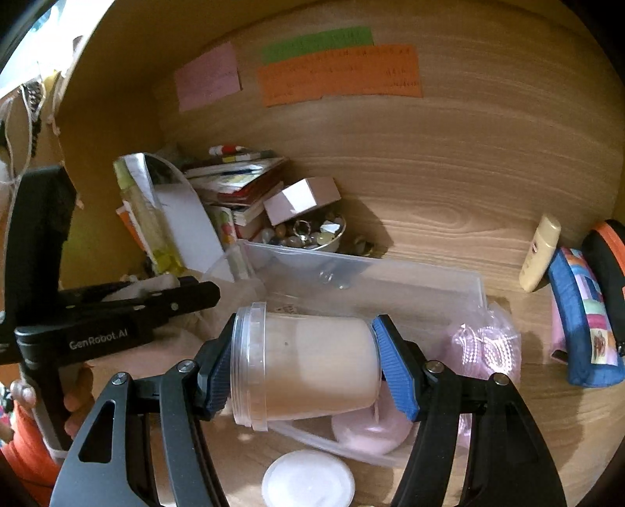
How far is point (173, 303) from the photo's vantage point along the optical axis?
12.6 cm

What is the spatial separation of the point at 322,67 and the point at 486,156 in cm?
21.6

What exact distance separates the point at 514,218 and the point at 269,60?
0.37 m

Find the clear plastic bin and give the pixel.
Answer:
(391, 273)

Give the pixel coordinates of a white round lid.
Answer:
(309, 484)

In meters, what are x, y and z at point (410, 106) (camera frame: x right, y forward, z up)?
(0.113, 0.210, 0.169)

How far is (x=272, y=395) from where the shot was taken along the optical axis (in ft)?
0.28

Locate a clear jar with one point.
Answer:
(309, 367)

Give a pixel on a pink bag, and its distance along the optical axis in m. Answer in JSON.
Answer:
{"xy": [488, 343], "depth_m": 0.090}

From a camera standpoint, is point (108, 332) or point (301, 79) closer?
point (108, 332)

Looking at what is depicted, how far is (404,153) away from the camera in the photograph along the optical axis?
24.8 cm

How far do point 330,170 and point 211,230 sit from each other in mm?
172

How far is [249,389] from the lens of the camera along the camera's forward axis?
8.4cm

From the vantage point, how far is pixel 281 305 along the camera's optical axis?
0.28 meters

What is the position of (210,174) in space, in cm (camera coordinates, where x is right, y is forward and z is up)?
(-13.1, 28.9, 11.4)

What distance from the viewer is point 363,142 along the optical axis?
26.2cm

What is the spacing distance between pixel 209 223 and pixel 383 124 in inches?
9.35

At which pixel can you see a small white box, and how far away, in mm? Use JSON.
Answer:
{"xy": [301, 199], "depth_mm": 267}

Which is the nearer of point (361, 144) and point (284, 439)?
point (284, 439)

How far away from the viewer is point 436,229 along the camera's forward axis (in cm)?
28.7

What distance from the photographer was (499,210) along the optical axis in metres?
0.23
